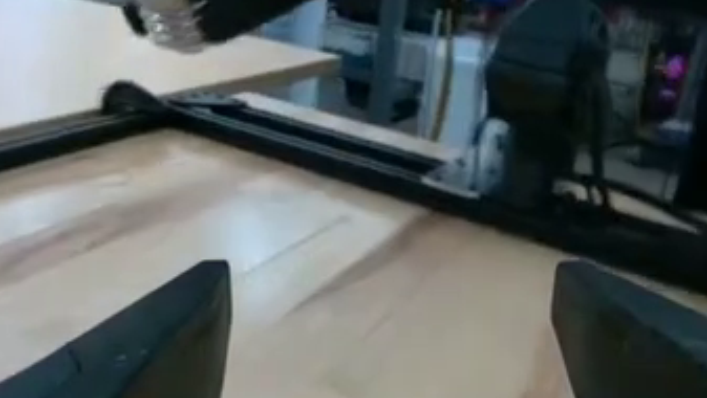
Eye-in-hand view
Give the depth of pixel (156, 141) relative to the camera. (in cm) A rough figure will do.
About 66cm.
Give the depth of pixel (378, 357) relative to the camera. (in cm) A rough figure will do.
About 37cm.
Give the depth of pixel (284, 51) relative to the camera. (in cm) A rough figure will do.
About 110cm.
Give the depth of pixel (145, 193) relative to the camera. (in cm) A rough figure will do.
About 54cm.
